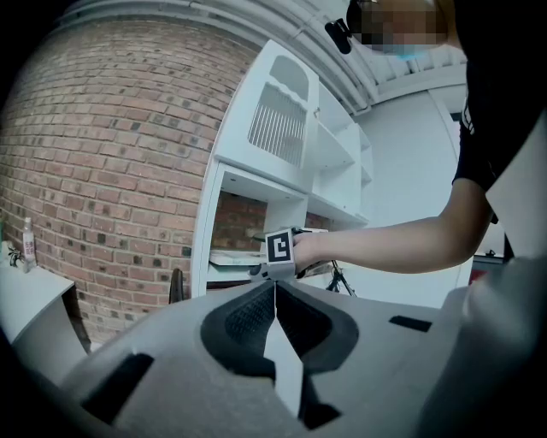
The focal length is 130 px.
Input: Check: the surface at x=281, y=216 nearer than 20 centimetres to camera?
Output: no
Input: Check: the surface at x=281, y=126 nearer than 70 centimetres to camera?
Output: yes
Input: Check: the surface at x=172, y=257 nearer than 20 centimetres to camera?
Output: no
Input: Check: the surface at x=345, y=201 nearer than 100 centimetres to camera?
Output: yes
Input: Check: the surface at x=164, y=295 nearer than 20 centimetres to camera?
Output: no
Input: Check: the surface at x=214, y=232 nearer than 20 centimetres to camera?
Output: no
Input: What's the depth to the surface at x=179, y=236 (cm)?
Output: Close to 45.4 centimetres.
